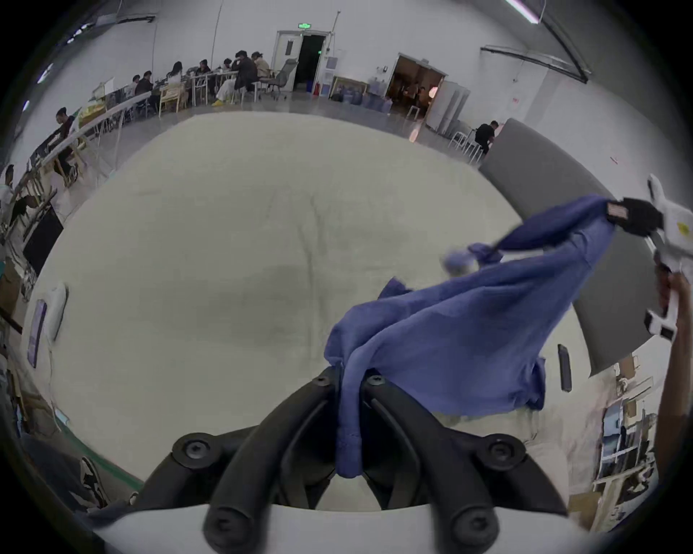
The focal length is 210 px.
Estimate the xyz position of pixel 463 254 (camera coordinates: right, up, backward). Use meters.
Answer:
(0.294, 0.059, -0.462)

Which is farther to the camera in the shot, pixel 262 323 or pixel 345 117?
pixel 345 117

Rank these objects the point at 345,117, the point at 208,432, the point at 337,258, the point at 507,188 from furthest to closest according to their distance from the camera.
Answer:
1. the point at 345,117
2. the point at 507,188
3. the point at 337,258
4. the point at 208,432

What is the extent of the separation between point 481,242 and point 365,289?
459 millimetres

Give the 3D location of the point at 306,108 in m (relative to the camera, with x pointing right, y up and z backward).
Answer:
(-0.815, 3.405, -3.155)

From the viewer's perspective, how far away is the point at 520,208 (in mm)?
869

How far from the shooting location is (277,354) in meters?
0.25

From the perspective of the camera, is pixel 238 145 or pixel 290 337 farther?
pixel 238 145

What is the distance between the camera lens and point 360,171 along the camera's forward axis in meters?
0.59

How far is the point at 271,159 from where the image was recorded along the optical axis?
0.52m

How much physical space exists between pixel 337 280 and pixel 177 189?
470mm

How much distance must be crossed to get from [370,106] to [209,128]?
18.772 feet

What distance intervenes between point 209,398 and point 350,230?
378mm

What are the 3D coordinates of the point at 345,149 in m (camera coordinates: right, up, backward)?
(-0.004, 0.483, -0.681)

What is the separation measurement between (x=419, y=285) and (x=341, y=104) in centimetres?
596.0

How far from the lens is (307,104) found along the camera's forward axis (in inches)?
135.47

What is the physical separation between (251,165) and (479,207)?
85.3cm

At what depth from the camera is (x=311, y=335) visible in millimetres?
275

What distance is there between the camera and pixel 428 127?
5.15 m

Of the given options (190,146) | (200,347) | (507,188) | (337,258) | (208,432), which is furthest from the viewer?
(507,188)

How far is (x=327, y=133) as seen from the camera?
770mm

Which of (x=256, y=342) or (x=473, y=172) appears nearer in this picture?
(x=256, y=342)

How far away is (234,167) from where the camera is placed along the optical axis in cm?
46.5
